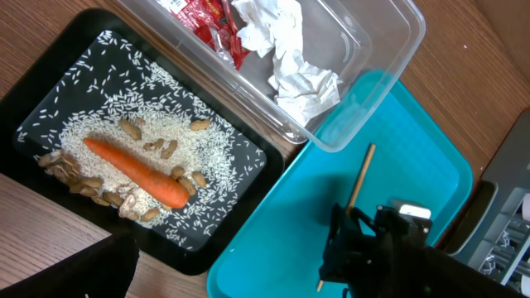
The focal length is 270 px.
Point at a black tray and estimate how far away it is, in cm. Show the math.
Pixel: (94, 21)
Endpoints: (30, 70), (231, 238)
Size in the image = sqrt((231 - 30)^2 + (238 - 70)^2) = 262 px
Actual size: about 28.7 cm
Depth = focal length * actual size / size in the image = 270 * 28.7 / 262 = 29.6 cm
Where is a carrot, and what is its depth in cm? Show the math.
Pixel: (162, 187)
Endpoints: (90, 138), (184, 203)
Size in the image = sqrt((184 - 90)^2 + (203 - 138)^2) = 114 px
Actual size: about 12.6 cm
Depth = focal length * actual size / size in the image = 270 * 12.6 / 114 = 29.8 cm
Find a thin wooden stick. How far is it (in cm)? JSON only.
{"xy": [367, 161], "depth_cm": 41.1}
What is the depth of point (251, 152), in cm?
36.1
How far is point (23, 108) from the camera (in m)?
0.28
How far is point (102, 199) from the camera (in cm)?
30.8
